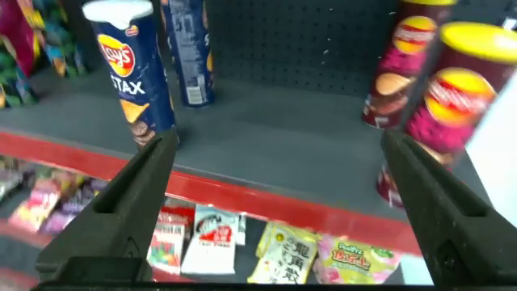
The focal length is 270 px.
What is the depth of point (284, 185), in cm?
35.5
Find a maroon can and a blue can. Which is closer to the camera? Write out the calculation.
Maroon can: at (422, 14), depth ~ 32.9 cm
Blue can: at (183, 12), depth ~ 38.4 cm
Compare the depths: 32.9 < 38.4
Closer: maroon can
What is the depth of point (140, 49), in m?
0.274
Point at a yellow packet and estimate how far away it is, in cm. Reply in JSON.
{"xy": [289, 247], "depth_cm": 70.4}
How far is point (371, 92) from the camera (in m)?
0.426
